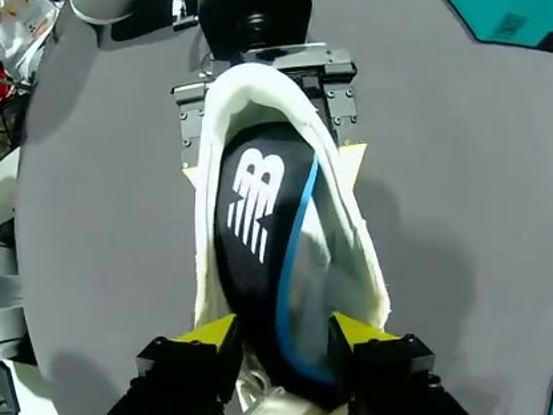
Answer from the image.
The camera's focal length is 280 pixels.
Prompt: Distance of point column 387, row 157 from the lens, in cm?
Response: 21.6 cm

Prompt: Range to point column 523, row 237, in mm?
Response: 188 mm

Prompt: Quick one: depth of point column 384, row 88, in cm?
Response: 22.7 cm

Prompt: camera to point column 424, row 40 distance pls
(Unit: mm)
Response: 232 mm

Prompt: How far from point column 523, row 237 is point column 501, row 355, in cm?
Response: 11.4 cm

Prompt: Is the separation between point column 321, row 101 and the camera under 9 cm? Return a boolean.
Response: false

